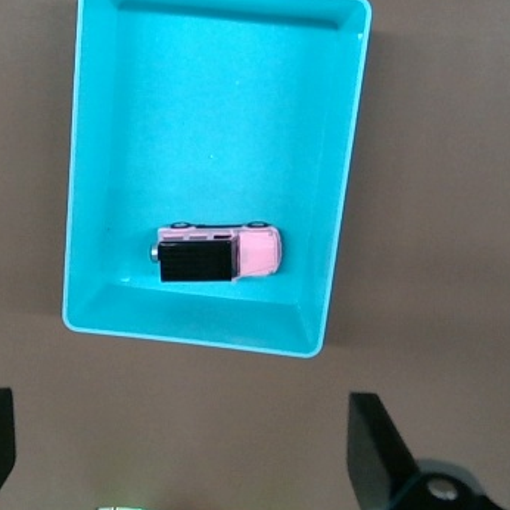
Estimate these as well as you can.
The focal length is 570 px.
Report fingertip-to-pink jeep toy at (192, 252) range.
Estimated at 16 in.
